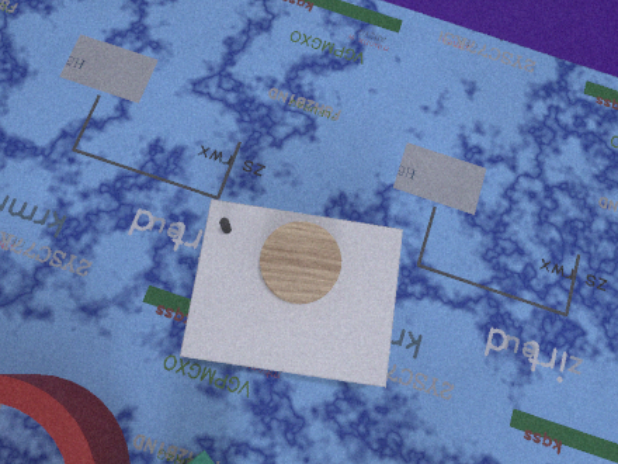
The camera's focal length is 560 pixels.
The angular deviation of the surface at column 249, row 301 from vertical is 90 deg.
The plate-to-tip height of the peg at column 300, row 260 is 0.8 cm.
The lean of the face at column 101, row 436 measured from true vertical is 0 deg.
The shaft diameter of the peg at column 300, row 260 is 3.4 cm.
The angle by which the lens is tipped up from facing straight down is 15 deg.
